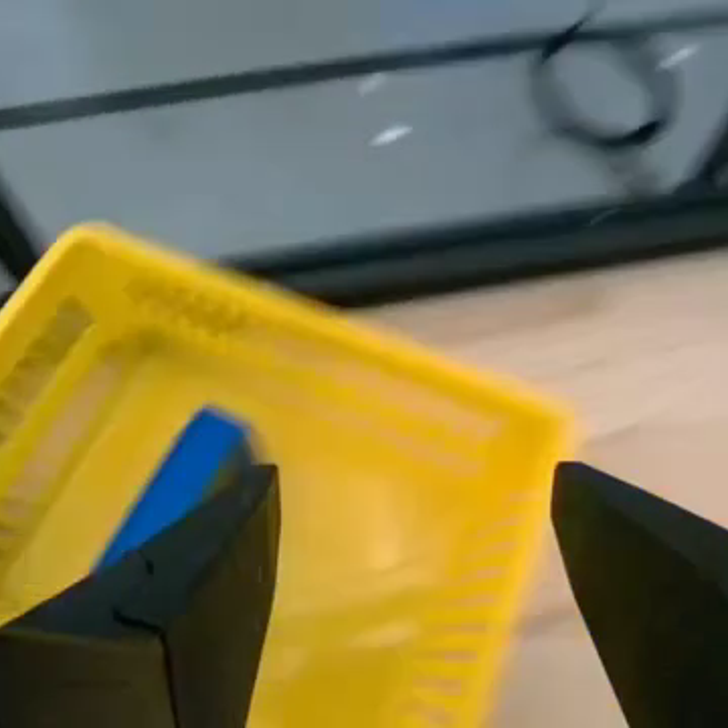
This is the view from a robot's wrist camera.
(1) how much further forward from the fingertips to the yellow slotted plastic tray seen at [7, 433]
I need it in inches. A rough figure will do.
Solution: 3 inches or so.
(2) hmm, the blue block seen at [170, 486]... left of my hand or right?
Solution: Left, as far as I can tell.
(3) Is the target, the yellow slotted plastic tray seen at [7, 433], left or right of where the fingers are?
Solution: I'm going with left.
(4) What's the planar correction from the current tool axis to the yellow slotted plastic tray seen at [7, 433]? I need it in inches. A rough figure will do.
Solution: Shift 4 inches to the left and 1 inch down.
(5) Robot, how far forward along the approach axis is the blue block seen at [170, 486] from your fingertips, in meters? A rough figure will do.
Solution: 0.07 meters ahead.
